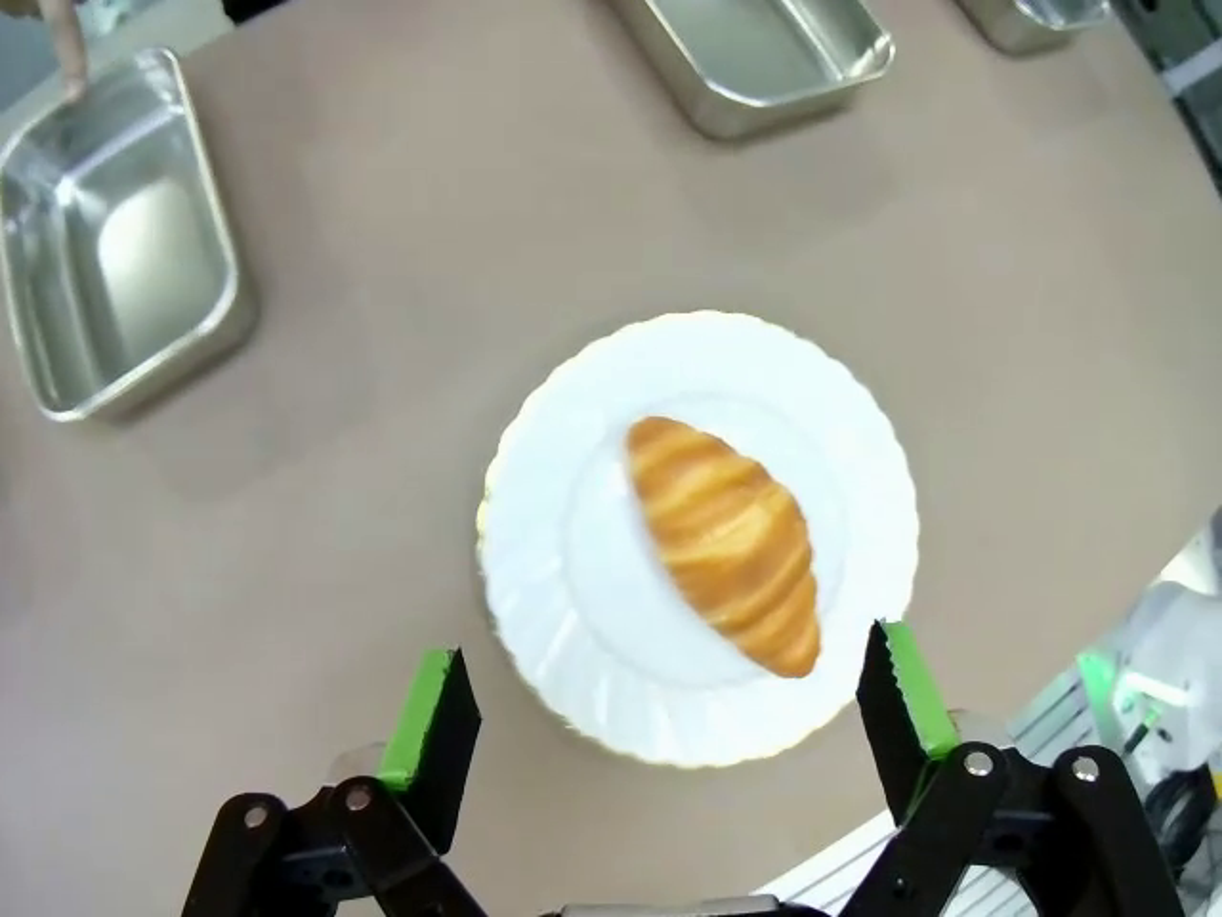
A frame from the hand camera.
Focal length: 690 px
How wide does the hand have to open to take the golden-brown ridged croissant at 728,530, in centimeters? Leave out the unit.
6.5
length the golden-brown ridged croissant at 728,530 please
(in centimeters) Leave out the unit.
13.8
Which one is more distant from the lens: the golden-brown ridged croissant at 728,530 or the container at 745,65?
container
